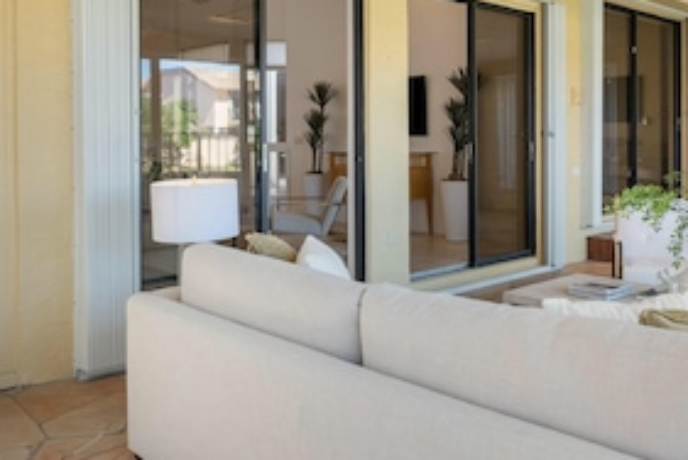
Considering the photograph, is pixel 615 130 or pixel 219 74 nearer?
pixel 219 74

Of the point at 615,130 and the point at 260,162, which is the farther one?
the point at 615,130

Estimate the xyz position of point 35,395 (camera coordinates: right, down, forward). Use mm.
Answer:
(-1540, 813, 4041)

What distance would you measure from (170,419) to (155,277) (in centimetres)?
210

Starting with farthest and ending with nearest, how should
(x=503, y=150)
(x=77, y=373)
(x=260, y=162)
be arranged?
(x=503, y=150) > (x=260, y=162) > (x=77, y=373)

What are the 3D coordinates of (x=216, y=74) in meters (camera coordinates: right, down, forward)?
(-0.81, -1.02, 4.86)

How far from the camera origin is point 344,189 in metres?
6.13

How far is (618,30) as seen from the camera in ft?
26.7

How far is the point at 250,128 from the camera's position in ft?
16.6

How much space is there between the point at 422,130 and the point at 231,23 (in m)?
4.28

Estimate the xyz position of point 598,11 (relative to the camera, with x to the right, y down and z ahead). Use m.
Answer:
(2.62, -2.25, 7.29)

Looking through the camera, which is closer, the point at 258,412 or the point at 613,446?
the point at 613,446

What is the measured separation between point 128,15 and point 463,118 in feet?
13.5

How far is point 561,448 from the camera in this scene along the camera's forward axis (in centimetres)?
151

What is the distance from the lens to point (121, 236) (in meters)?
4.28

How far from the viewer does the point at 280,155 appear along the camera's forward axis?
8.15 metres

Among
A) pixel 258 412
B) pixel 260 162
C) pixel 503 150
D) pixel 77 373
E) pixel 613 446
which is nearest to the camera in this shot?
pixel 613 446

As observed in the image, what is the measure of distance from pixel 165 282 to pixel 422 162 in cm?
443

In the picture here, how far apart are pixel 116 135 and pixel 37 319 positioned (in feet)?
3.45

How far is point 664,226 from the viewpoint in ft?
16.0

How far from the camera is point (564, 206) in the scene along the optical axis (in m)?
7.19

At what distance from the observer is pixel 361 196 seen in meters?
5.73

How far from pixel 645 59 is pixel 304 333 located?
7.66 metres
